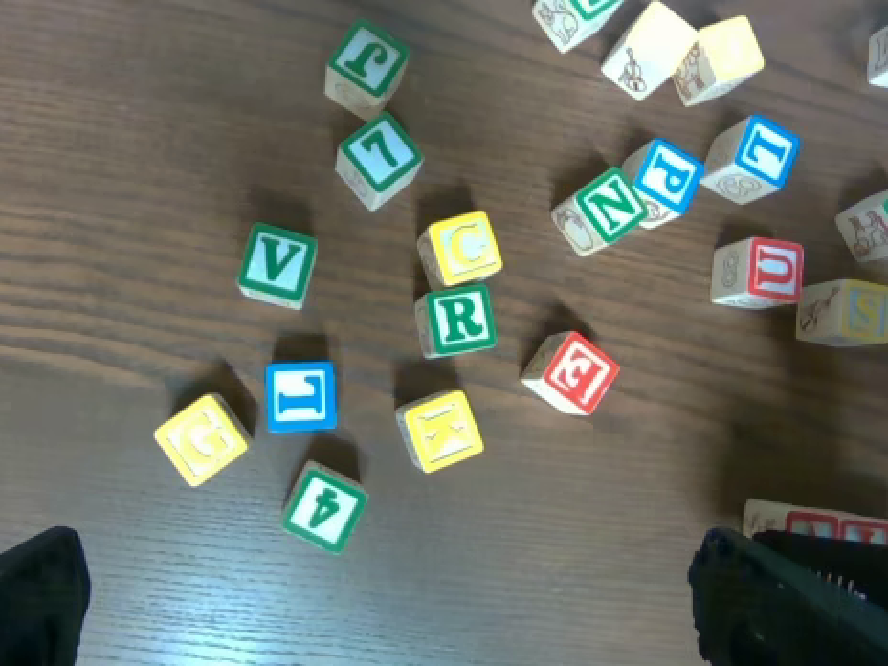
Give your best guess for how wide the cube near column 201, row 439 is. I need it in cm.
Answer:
3.3 cm.
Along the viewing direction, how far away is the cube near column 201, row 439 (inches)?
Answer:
10.7 in.
